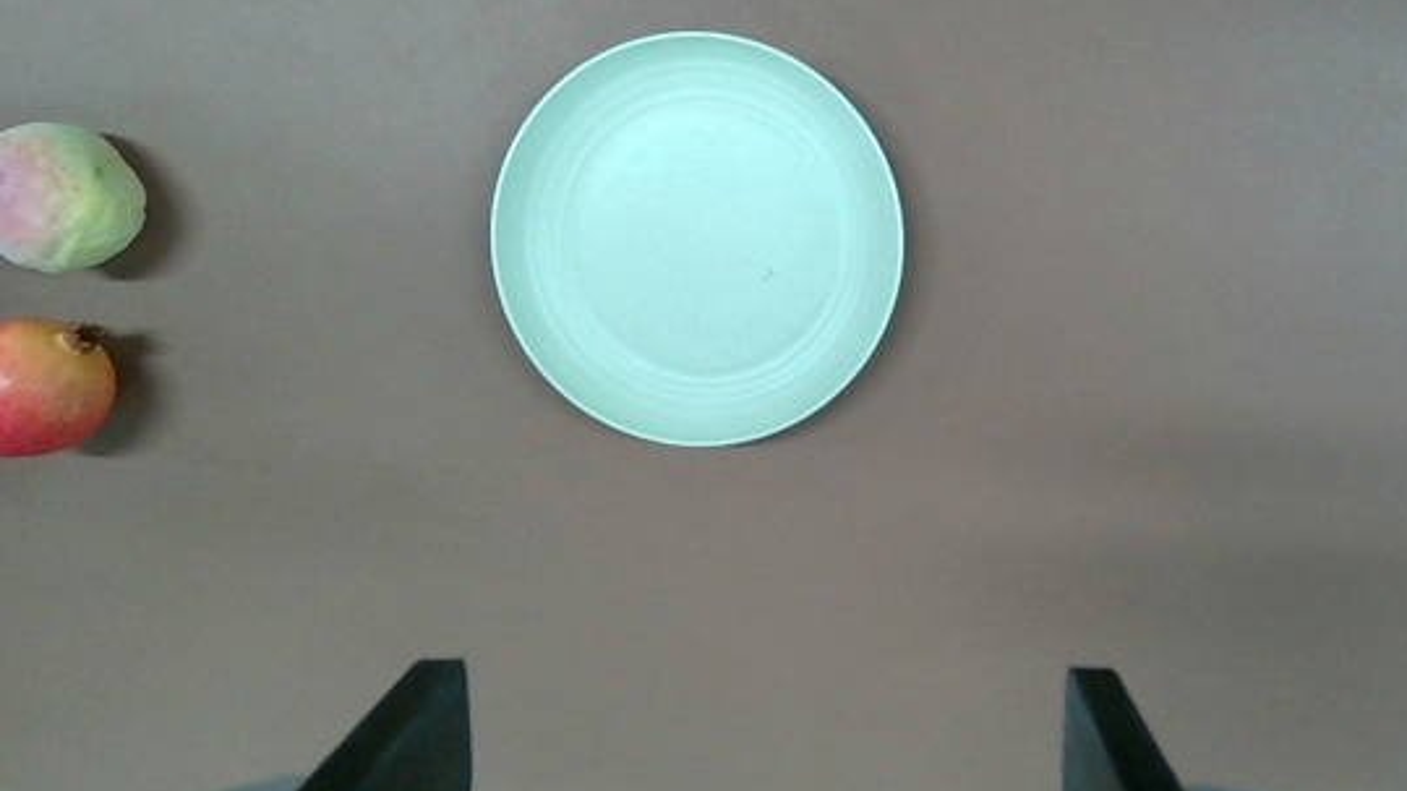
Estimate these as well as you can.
Determine the physical width of the mint green plate. I need it in centimetres. 22.7 centimeters
how far away is the mint green plate from the camera in this shot
I need it in centimetres. 57.4 centimeters
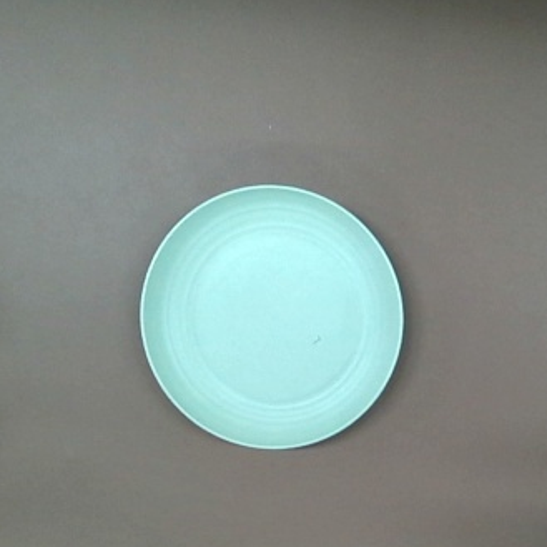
how far away is the mint green plate from the camera in this shot
I need it in centimetres. 57.4 centimeters
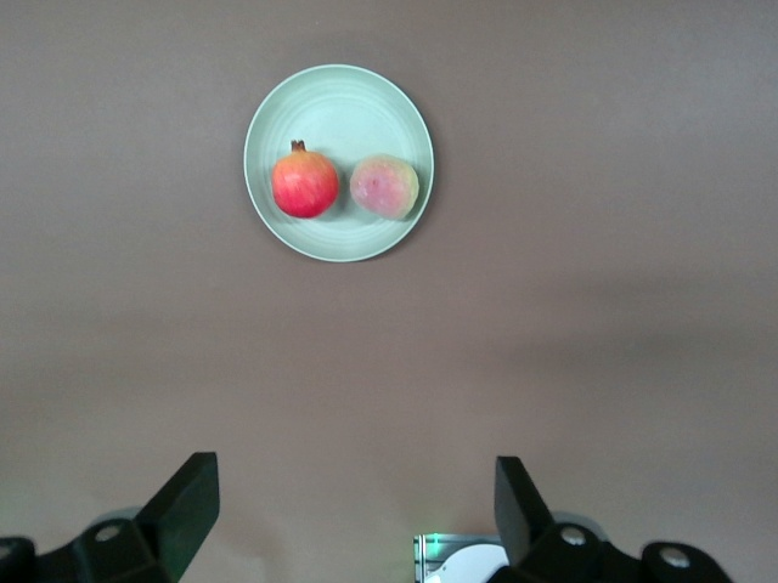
how far away is the mint green plate from the camera in this shot
I need it in centimetres. 56.5 centimeters
